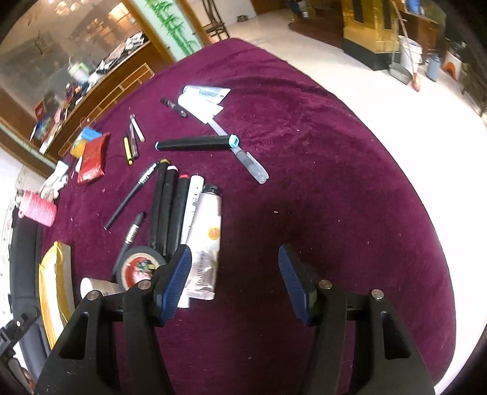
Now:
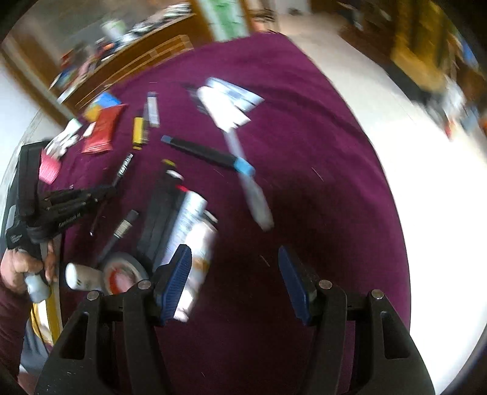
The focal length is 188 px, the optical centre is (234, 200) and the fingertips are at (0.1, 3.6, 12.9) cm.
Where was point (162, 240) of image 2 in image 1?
[170, 225]
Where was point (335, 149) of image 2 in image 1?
[307, 107]
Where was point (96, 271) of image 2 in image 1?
[110, 283]
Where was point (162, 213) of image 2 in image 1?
[167, 201]
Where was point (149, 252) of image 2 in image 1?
[162, 241]
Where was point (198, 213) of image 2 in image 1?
[201, 189]
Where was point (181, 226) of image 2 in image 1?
[187, 206]
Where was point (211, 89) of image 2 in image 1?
[187, 95]
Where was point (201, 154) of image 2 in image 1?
[191, 145]
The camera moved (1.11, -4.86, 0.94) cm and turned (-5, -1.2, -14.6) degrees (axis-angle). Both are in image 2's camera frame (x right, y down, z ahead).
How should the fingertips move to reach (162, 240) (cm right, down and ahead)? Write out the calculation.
Match in image 1: (170, 225)
Lens distortion: small
Corrected for the turn = (170, 225) rotated by (5, 1.2, 14.6) degrees = (172, 192)
Shift in y = 192 - 240 = -48 px
Pixels from centre = 192 - 200 = -8 px
Depth = (focal length * move down - pixels from centre * move ahead) / shift = (188 * (-4.86) - (-8) * 0.94) / (-48) = (-913.68 - (-7.52)) / (-48) = -906.16 / (-48) = 18.9 cm
Right of the camera ~ -7.8 cm
Down from the camera ~ 4.3 cm
Offset = (right, down, depth) - fingertips = (-7.8, 4.3, 18.9) - (0.1, 3.6, 12.9) = (-7.9, 0.7, 6.0) cm
Would closing now pinch that exact spot? no
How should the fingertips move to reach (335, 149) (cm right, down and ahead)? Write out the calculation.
Match in image 1: (307, 107)
Lens distortion: too large to triangulate
Depth by eye ~ 17.7 cm
Right of the camera ~ 11.0 cm
Down from the camera ~ -5.6 cm
Offset = (right, down, depth) - fingertips = (11.0, -5.6, 17.7) - (0.1, 3.6, 12.9) = (10.9, -9.2, 4.8) cm
Would closing now pinch that exact spot? no
